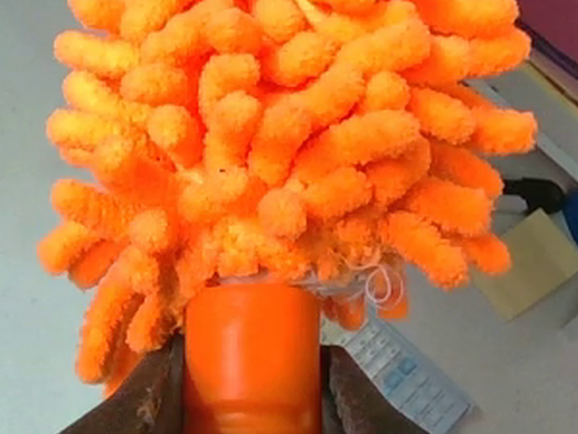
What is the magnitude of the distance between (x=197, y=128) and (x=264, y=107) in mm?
12

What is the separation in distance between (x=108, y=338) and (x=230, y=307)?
0.98 inches

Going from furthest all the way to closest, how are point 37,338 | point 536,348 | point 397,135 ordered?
point 536,348 > point 37,338 > point 397,135

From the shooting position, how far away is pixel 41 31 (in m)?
0.581

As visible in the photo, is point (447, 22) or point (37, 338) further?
point (37, 338)

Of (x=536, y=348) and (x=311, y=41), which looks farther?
(x=536, y=348)

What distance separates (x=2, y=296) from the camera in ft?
1.537

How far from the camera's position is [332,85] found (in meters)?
0.123

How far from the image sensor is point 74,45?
0.143 meters

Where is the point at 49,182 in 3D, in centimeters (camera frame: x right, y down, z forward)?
(-16.3, -2.3, 51.6)

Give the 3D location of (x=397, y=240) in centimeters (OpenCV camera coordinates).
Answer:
(1.8, 0.4, 13.0)

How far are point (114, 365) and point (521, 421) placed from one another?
400 millimetres

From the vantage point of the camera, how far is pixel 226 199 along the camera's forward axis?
12.2 centimetres

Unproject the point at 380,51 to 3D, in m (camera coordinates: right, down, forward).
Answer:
(0.014, -0.026, 0.124)

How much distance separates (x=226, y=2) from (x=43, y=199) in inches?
16.12

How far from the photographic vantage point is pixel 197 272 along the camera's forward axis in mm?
127

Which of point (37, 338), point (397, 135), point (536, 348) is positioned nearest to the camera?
point (397, 135)

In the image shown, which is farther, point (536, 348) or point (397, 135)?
point (536, 348)

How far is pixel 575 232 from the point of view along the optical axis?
0.550 meters

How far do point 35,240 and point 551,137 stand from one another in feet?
1.065

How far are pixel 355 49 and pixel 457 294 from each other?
16.26 inches

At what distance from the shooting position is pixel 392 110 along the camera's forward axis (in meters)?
0.122

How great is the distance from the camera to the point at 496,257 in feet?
0.458
